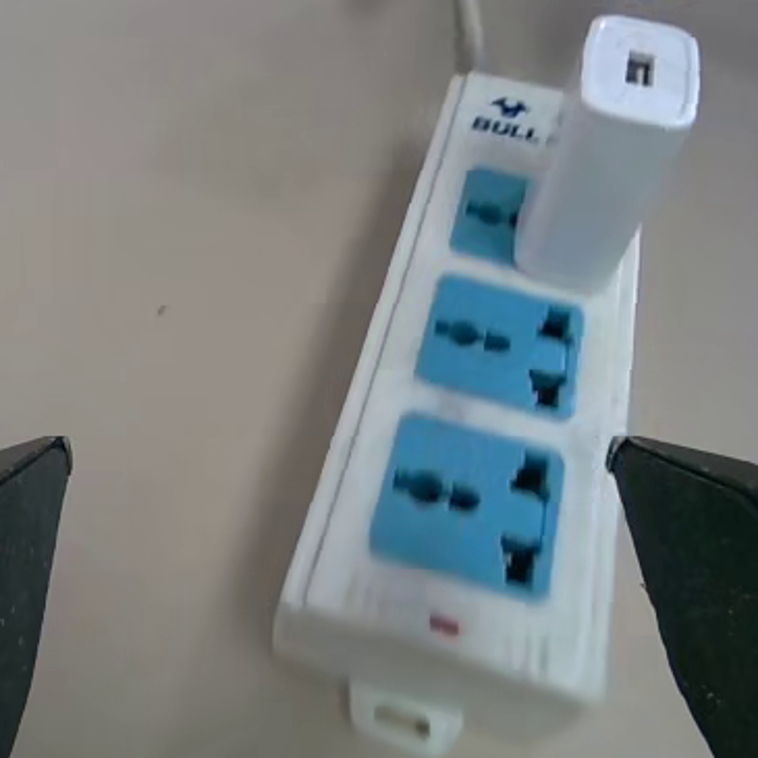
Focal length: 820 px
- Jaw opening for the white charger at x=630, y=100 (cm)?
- Measured across, the white charger at x=630, y=100 comes to 2.3 cm.
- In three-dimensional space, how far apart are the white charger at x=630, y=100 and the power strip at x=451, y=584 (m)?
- The actual distance between the white charger at x=630, y=100 and the power strip at x=451, y=584 is close to 0.101 m.
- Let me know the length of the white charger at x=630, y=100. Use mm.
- Tip to tip, the white charger at x=630, y=100 measures about 58 mm.
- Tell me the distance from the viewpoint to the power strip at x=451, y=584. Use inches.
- Seen from the camera, the power strip at x=451, y=584 lies at a depth of 6.2 in.
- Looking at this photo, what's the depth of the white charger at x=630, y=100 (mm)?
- Relative to the camera, the white charger at x=630, y=100 sits at a depth of 159 mm.
